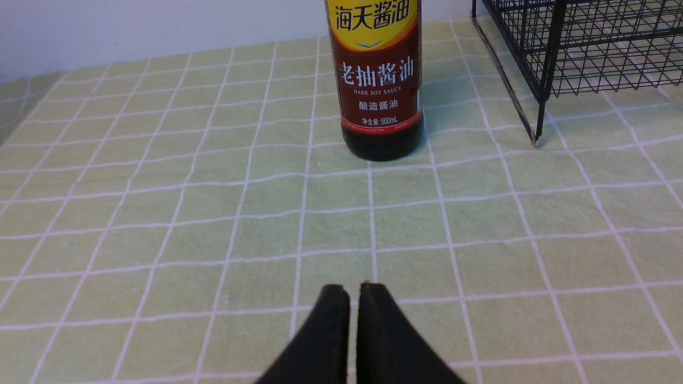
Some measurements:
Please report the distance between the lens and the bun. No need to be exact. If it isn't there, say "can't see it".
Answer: can't see it
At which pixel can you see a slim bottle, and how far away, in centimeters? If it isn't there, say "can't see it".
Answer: 379,79, 32 centimeters
